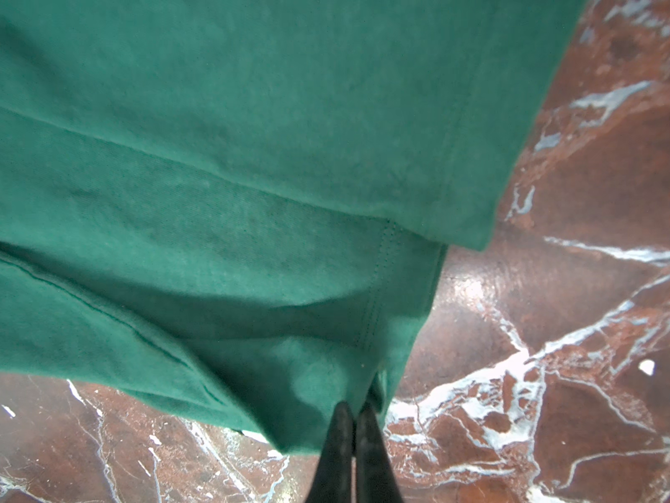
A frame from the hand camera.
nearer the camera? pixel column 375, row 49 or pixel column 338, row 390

Pixel column 375, row 49.

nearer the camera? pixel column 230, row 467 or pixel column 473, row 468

Pixel column 473, row 468.

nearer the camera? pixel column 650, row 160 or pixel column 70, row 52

Pixel column 650, row 160.

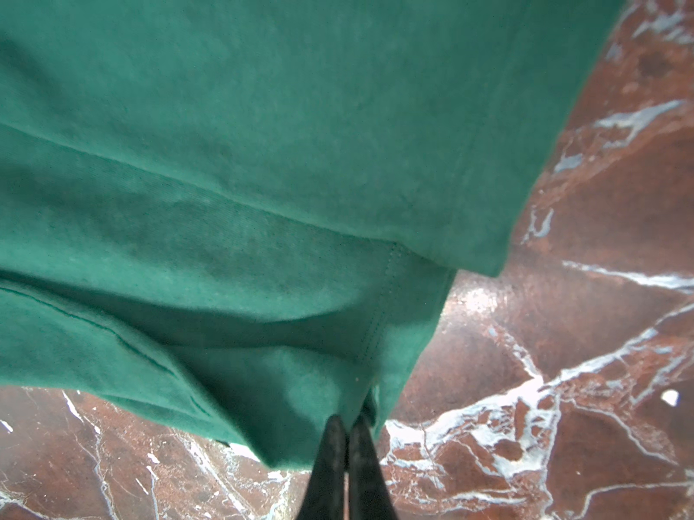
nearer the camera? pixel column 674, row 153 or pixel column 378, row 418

Pixel column 674, row 153.

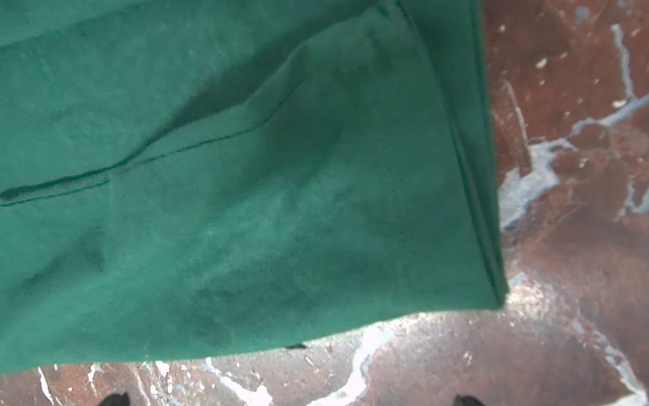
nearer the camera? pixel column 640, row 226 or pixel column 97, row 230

Pixel column 640, row 226.

